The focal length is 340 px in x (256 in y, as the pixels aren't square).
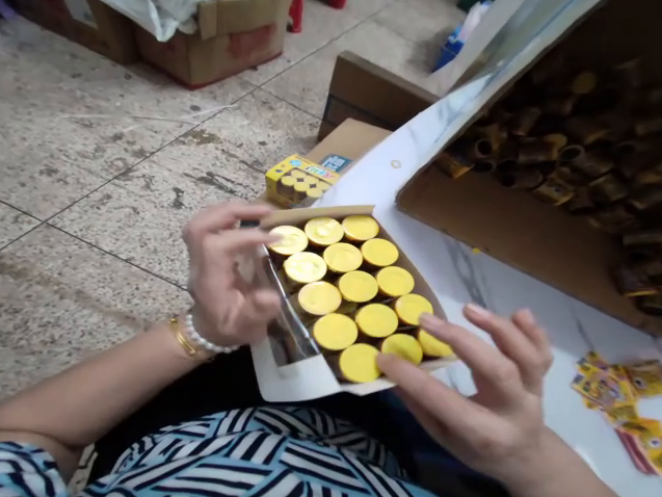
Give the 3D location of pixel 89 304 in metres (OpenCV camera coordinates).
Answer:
(-0.673, 0.207, 0.906)

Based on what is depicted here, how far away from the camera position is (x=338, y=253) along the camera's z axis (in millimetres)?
263

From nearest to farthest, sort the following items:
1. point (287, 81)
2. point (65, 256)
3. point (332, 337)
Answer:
point (332, 337) → point (65, 256) → point (287, 81)

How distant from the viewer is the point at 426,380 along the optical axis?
7.63 inches

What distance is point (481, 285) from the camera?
15.58 inches

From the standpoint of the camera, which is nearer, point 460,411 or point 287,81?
point 460,411

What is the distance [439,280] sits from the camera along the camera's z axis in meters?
0.386

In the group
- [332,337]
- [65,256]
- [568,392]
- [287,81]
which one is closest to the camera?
[332,337]

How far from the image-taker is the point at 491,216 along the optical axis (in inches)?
18.21

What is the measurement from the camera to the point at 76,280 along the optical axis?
0.917 metres

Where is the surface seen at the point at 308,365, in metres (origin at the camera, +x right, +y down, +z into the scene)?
(-0.016, 0.105, 0.222)

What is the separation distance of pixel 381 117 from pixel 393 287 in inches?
38.17

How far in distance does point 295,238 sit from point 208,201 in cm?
92.2

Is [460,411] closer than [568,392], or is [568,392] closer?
[460,411]

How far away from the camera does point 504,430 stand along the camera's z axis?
0.183 metres

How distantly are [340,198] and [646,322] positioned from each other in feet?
1.466

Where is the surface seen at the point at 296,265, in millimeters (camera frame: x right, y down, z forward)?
(-27, 18, 250)

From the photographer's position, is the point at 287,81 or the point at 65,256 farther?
the point at 287,81

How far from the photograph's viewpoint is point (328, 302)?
24.1cm

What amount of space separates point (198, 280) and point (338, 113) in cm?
106.9

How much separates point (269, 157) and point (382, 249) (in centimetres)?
109.5

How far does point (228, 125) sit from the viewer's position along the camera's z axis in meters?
1.255

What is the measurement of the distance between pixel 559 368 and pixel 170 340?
16.12 inches
